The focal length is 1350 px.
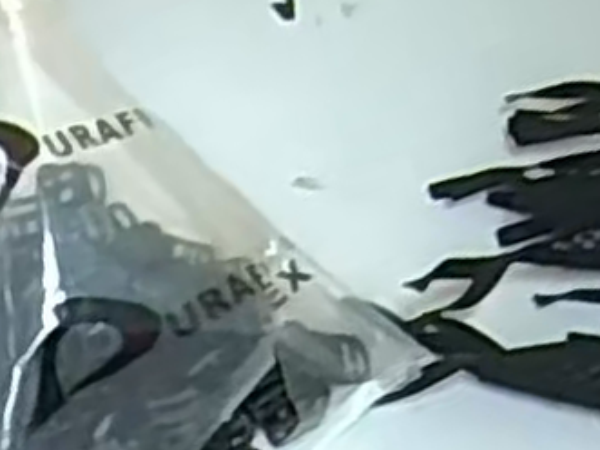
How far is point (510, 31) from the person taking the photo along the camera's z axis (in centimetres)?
86.1

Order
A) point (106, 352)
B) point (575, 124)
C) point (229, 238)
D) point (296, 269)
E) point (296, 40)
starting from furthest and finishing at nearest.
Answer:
point (296, 40), point (575, 124), point (229, 238), point (296, 269), point (106, 352)

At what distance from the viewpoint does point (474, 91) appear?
0.811m

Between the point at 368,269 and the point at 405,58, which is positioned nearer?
the point at 368,269

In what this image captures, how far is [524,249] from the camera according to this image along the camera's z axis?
0.693 m

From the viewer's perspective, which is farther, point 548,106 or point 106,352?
point 548,106

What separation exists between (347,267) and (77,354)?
223 millimetres

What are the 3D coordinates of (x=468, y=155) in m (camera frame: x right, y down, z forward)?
(0.095, -0.039, 0.773)

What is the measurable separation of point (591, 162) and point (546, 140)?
0.028 meters

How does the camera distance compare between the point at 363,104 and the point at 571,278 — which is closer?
the point at 571,278

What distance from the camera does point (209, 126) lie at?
813 mm

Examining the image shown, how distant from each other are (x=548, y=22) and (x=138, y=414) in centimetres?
40.3

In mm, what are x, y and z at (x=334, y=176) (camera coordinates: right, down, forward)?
(20, -28, 780)

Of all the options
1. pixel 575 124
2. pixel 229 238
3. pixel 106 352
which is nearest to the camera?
pixel 106 352

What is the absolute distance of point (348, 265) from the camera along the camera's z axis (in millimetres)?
729

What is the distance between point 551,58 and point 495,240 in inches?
6.08

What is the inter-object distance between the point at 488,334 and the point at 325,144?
0.176 meters

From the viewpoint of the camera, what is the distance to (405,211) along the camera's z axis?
2.473ft

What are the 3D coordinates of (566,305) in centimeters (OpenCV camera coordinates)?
(13.3, 4.0, 69.2)

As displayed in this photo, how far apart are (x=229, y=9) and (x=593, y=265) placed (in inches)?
12.35

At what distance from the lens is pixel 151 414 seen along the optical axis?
62.3cm

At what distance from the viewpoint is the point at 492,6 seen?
35.20 inches

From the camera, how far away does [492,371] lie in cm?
65.7
